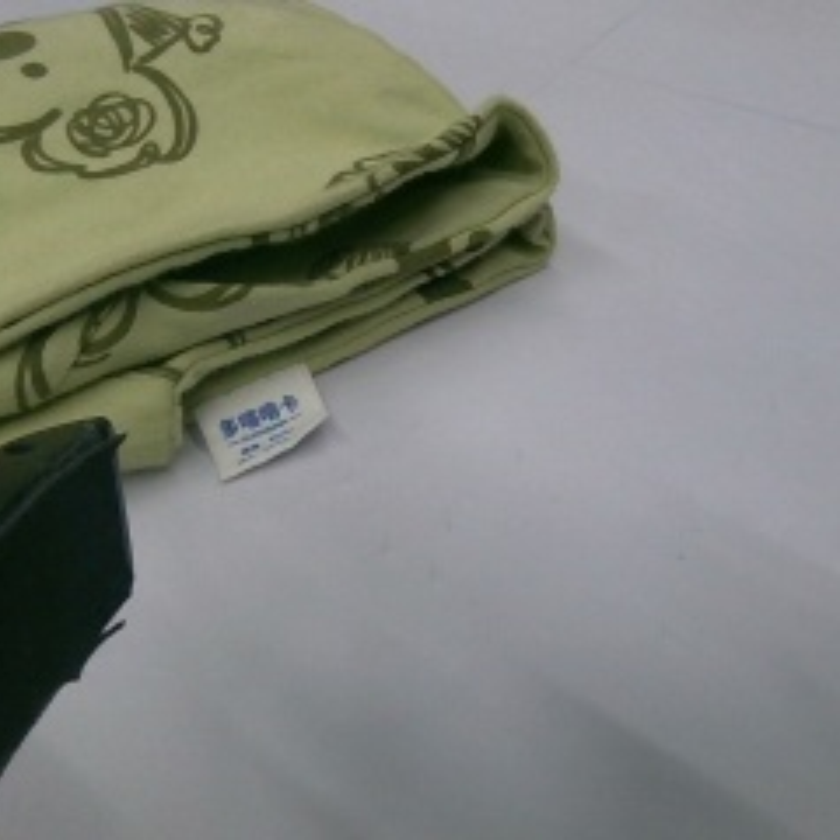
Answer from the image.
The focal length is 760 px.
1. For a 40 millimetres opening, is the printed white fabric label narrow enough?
yes
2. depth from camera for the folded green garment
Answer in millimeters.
154 millimetres
